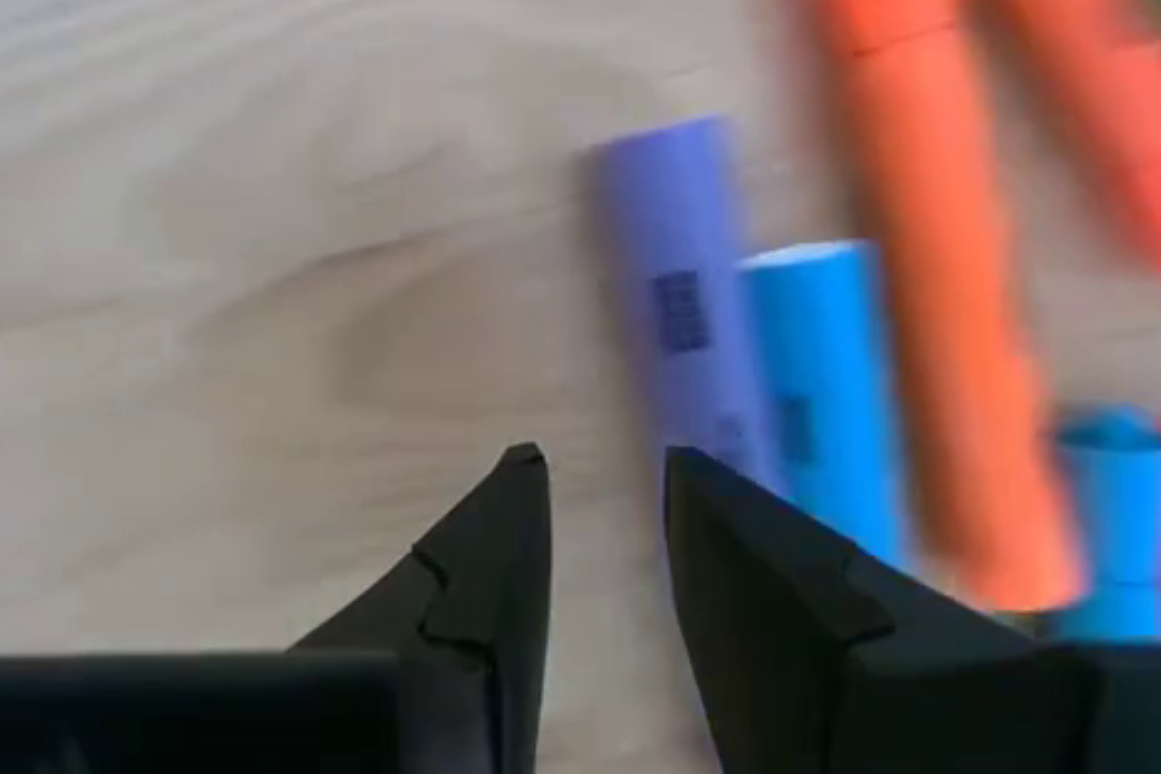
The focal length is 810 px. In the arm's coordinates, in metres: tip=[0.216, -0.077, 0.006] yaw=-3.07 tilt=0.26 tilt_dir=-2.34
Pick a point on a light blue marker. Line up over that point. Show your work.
Light blue marker: at (817, 388)
Spot straight below the gripper: (566, 436)
Offset right in the image ≈ 0.036 m
Offset up in the image ≈ 0.009 m
Image right, in the arm's axes = (cos(yaw), sin(yaw)) = (cos(-3.07), sin(-3.07)) = (-0.997, -0.072)
Image up, in the arm's axes = (-sin(yaw), cos(yaw)) = (0.072, -0.997)
Move = offset right * image right + offset up * image up = 0.036 * (-0.997, -0.072) + 0.009 * (0.072, -0.997) = (-0.035, -0.012) m
Target = tip + move = (0.216, -0.077) + (-0.035, -0.012) = (0.181, -0.089) m
Distance to move = sqrt((-0.035)^2 + (-0.012)^2) = 0.037 m
Lined up before the move (within 0.02 m)? 0.037 >= 0.02, so no
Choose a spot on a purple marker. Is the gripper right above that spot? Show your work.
Purple marker: at (680, 303)
Spot straight below the gripper: (566, 436)
Offset right in the image ≈ 0.017 m
Offset up in the image ≈ 0.022 m
Image right, in the arm's axes = (cos(yaw), sin(yaw)) = (cos(-3.07), sin(-3.07)) = (-0.997, -0.072)
Image up, in the arm's axes = (-sin(yaw), cos(yaw)) = (0.072, -0.997)
Move = offset right * image right + offset up * image up = 0.017 * (-0.997, -0.072) + 0.022 * (0.072, -0.997) = (-0.015, -0.023) m
Target = tip + move = (0.216, -0.077) + (-0.015, -0.023) = (0.201, -0.100) m
Distance to move = sqrt((-0.015)^2 + (-0.023)^2) = 0.027 m
Lined up (within 0.02 m)? 0.027 >= 0.02, so no
